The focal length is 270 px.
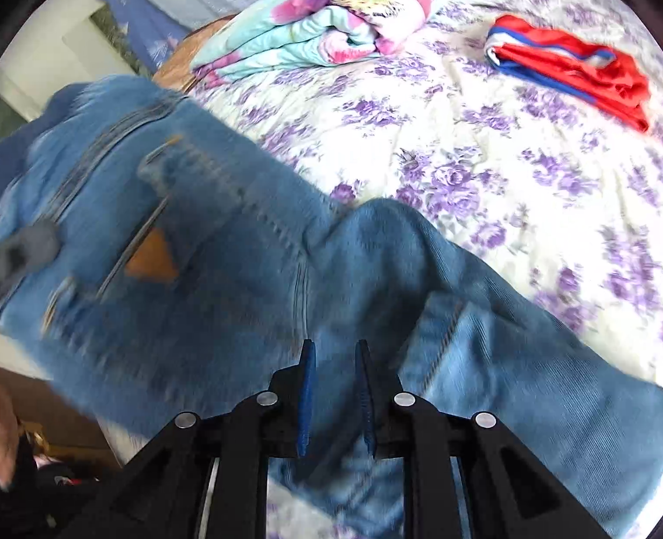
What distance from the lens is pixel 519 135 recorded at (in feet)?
0.55

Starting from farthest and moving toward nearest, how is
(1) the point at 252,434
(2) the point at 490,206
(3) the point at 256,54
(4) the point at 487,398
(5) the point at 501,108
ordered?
(3) the point at 256,54 > (5) the point at 501,108 > (2) the point at 490,206 > (4) the point at 487,398 > (1) the point at 252,434

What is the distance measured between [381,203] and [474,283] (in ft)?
0.25

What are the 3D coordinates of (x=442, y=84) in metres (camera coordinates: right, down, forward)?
(0.115, -0.196, 0.216)

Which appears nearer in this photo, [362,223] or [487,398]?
[487,398]

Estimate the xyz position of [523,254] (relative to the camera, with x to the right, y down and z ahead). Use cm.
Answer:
(12.2, -1.1, 14.0)

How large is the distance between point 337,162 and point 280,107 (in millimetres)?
150

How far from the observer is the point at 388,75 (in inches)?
9.48

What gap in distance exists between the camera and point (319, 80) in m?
0.28

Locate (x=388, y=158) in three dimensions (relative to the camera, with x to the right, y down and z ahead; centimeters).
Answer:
(4.5, -8.8, 19.7)

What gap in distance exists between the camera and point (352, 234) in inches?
6.67

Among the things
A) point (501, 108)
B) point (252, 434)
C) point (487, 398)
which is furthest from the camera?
point (501, 108)

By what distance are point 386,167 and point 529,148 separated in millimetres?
127

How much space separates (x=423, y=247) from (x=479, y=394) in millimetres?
86

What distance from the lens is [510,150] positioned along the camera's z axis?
167 mm

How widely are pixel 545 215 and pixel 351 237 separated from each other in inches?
5.52

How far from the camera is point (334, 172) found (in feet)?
0.68

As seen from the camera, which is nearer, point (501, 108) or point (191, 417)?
point (191, 417)

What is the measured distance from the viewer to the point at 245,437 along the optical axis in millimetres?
57

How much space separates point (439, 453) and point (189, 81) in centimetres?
70.8

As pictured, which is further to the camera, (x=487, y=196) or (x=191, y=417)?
(x=487, y=196)

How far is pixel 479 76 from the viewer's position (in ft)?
0.69

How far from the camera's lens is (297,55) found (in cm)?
28.4
